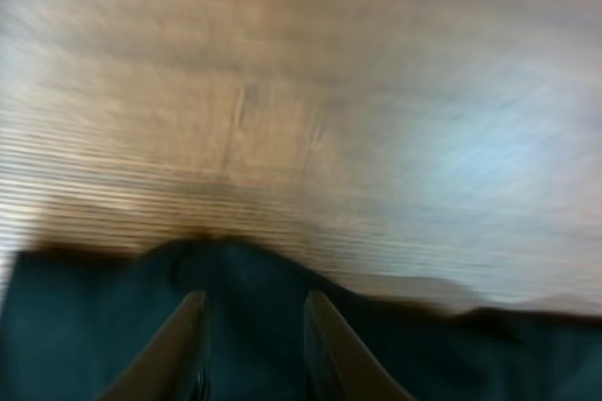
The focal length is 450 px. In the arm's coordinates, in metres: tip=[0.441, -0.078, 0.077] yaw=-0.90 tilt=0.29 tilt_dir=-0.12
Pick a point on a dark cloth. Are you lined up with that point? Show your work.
Dark cloth: pixel (88, 307)
Spot straight below the gripper: (212, 181)
Gap right in the picture ≈ -0.050 m
Gap up in the picture ≈ -0.042 m
Picture right, in the arm's axes = (cos(yaw), sin(yaw)) = (cos(-0.90), sin(-0.90)) = (0.622, -0.783)
Picture up, in the arm's axes = (-sin(yaw), cos(yaw)) = (0.783, 0.622)
Move = gap right · picture right + gap up · picture up = -0.050 · (0.622, -0.783) + (-0.042) · (0.783, 0.622) = (-0.064, 0.013) m
New position = tip + move = (0.441, -0.078) + (-0.064, 0.013) = (0.377, -0.065) m
Length of the move = √((-0.064)² + 0.013²) = 0.065 m
Lined up (within 0.02 m)? 0.065 ≥ 0.02, so no
